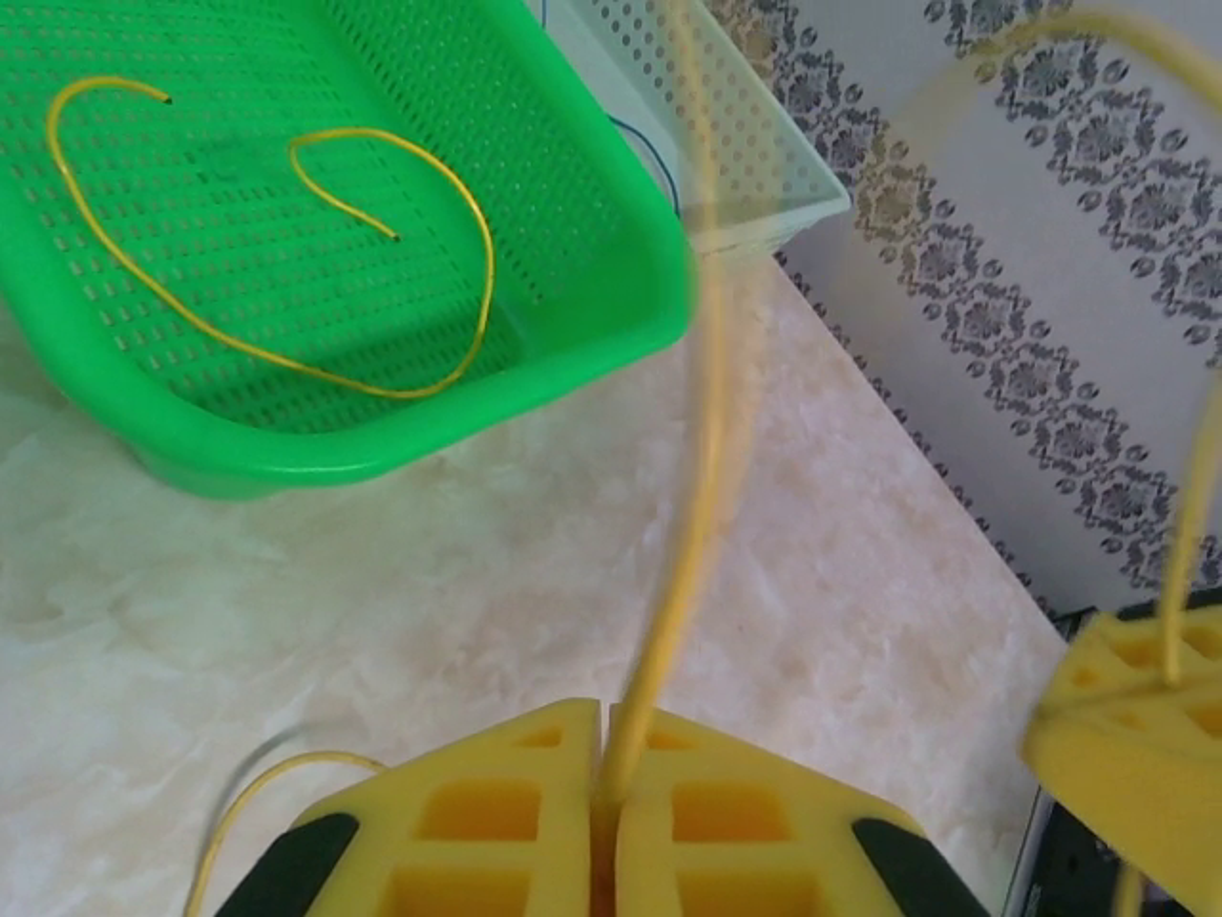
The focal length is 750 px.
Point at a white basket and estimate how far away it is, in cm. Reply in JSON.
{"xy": [774, 190], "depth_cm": 55.9}
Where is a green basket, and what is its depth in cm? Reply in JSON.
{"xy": [188, 180], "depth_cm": 32.8}
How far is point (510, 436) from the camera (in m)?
0.367
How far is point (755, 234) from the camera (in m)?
0.425
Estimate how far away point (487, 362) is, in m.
0.376
